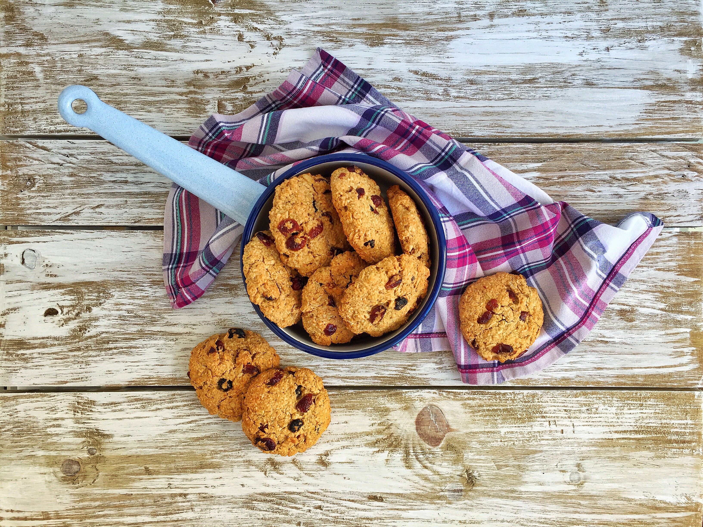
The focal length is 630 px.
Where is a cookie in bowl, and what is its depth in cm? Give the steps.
Pixel: (363, 213)
Opposite edges: (342, 167), (382, 258)
Apparent span = sqrt((382 - 342)**2 + (258 - 167)**2) = 99 px
Physical span ~ 7.1 cm
Distance from the camera = focal length * physical span / apparent span = 630 * 7.1 / 99 = 45.2 cm
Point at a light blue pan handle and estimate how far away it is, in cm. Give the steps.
Pixel: (164, 154)
Opposite edges: (60, 95), (252, 205)
Apparent span = sqrt((252 - 60)**2 + (205 - 95)**2) = 221 px
Physical span ~ 17.2 cm
Distance from the camera = focal length * physical span / apparent span = 630 * 17.2 / 221 = 49.0 cm
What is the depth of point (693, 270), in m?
0.55
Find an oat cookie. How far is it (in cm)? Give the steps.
Pixel: (306, 223)
Opposite edges: (298, 175), (313, 272)
Apparent span = sqrt((313 - 298)**2 + (272 - 175)**2) = 98 px
Physical span ~ 7.1 cm
Distance from the camera = focal length * physical span / apparent span = 630 * 7.1 / 98 = 45.6 cm
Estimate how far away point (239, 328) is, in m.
0.54
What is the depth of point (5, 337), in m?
0.56
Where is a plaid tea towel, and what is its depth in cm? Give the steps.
Pixel: (455, 189)
Opposite edges: (191, 140), (623, 280)
Apparent span = sqrt((623 - 191)**2 + (280 - 140)**2) = 454 px
Physical span ~ 38.2 cm
Distance from the camera = focal length * physical span / apparent span = 630 * 38.2 / 454 = 53.0 cm
